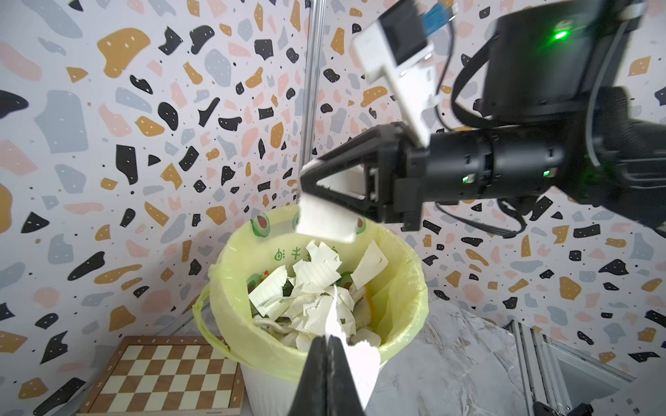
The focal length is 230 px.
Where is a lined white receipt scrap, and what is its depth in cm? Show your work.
Location: (373, 263)
Endpoints: (351, 277), (381, 251)
Size in pixels = √((381 − 351)² + (277 − 251)²) = 40 px
Actual size ≈ 6.7 cm
Depth = focal length × actual size ÷ size in pixels = 230 × 6.7 ÷ 40 = 38.5 cm
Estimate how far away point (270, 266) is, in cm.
39.6
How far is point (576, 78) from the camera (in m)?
0.14
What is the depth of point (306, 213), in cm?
20.5
